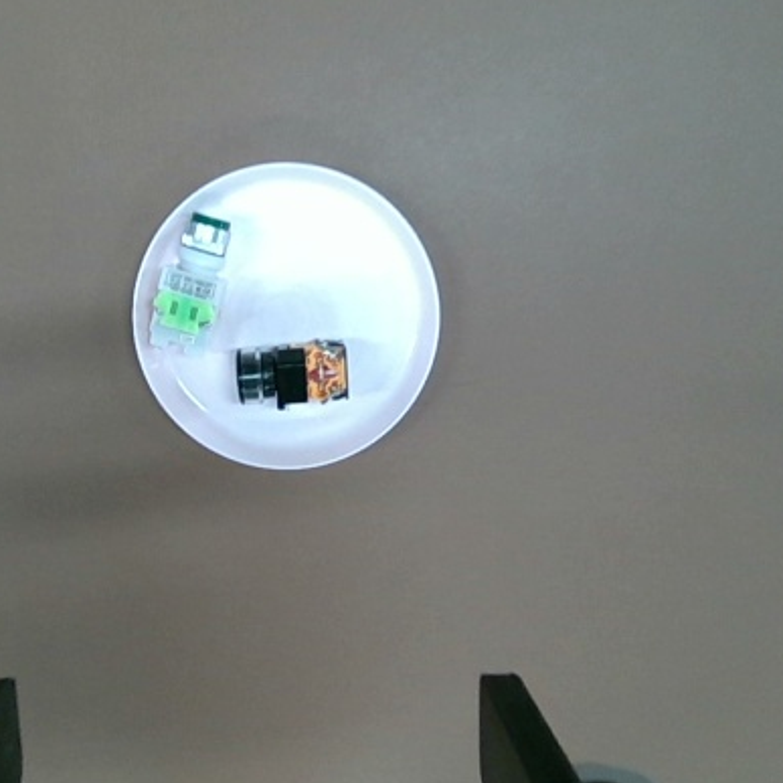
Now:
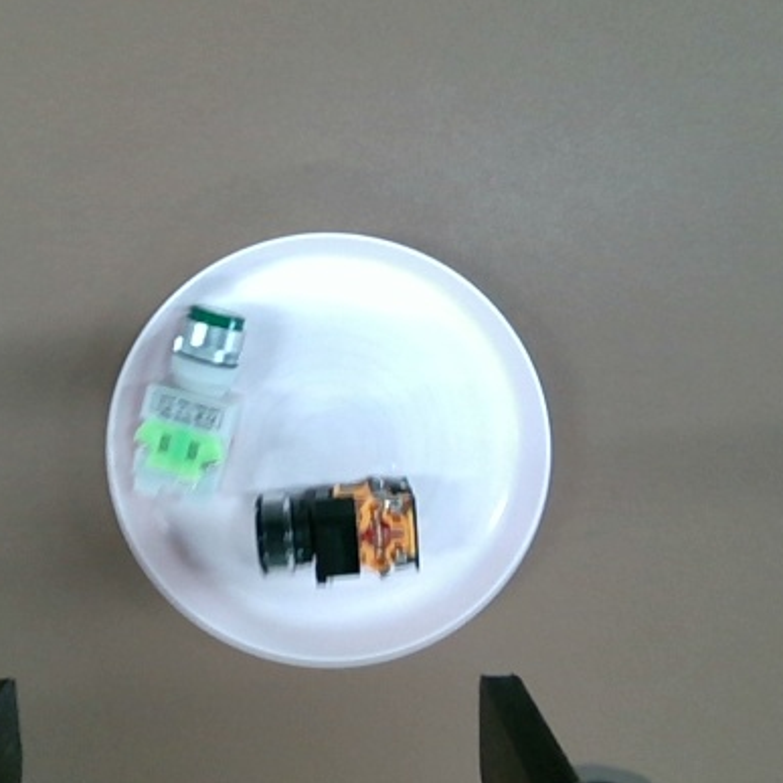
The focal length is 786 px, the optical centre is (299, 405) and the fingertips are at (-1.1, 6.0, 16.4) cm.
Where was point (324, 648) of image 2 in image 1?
[281, 458]
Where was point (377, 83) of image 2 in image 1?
[326, 58]
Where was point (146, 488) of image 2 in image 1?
[160, 341]
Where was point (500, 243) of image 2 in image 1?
[411, 177]
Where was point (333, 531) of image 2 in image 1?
[289, 372]
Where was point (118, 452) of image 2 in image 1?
[140, 315]
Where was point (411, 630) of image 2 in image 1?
[341, 445]
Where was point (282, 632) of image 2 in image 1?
[252, 447]
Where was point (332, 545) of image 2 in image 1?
[289, 382]
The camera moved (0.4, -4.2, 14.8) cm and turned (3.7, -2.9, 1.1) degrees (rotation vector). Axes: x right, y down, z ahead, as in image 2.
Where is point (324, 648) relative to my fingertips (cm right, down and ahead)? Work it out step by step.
Same point in image 1: (281, 458)
Lens distortion: small
Corrected for the turn = (281, 458) rotated by (-3.7, 2.9, -1.1) degrees = (322, 509)
Parallax in y = 509 - 648 = -139 px
Pixels from centre = 509 - 405 = 104 px
Depth = (focal length × move down - pixels from centre × move ahead) / parallax = (786 × (-4.2) - 104 × 14.8) / (-139) = (-3301.2 - 1539.2) / (-139) = -4840.4 / (-139) = 34.8 cm
Right of the camera = (x - centre x) × depth / focal length = (324 - 299) × 34.8 / 786 = 1.1 cm
Down from the camera = (y - centre y) × depth / focal length = (648 - 405) × 34.8 / 786 = 10.8 cm
Offset = (right, down, depth) - fingertips = (1.1, 10.8, 34.8) - (-1.1, 6.0, 16.4) = (2.2, 4.8, 18.4) cm
Between the fingers? no
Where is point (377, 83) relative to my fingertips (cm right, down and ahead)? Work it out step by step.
Same point in image 1: (326, 58)
Lens distortion: small
Corrected for the turn = (326, 58) rotated by (-3.7, 2.9, -1.1) degrees = (359, 115)
Parallax in y = 115 - 83 = 32 px
Pixels from centre = 115 - 405 = -290 px
Depth = (focal length × move down - pixels from centre × move ahead) / parallax = (786 × (-4.2) - (-290) × 14.8) / 32 = (-3301.2 - (-4292)) / 32 = 990.8 / 32 = 31.0 cm
Right of the camera = (x - centre x) × depth / focal length = (377 - 299) × 31.0 / 786 = 3.1 cm
Down from the camera = (y - centre y) × depth / focal length = (83 - 405) × 31.0 / 786 = -12.7 cm
Offset = (right, down, depth) - fingertips = (3.1, -12.7, 31.0) - (-1.1, 6.0, 16.4) = (4.2, -18.7, 14.6) cm
Between the fingers? no
